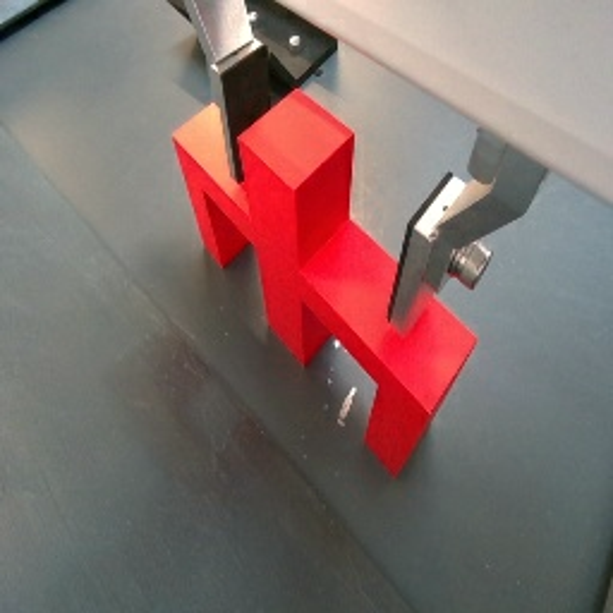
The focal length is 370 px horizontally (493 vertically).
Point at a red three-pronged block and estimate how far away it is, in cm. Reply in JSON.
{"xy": [322, 276], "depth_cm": 14.8}
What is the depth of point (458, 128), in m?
0.279
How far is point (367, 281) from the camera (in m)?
0.146
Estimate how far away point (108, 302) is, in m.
0.196
